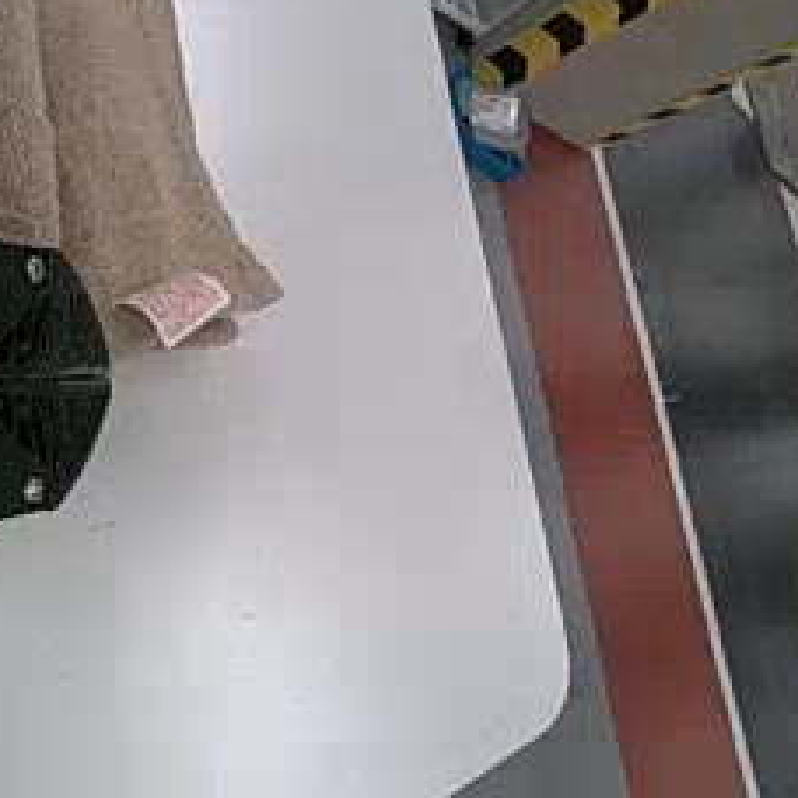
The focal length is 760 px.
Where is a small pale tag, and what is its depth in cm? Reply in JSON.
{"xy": [187, 299], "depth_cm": 25.8}
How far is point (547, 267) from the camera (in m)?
2.473
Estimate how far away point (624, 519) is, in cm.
244.0
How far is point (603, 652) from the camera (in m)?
2.134
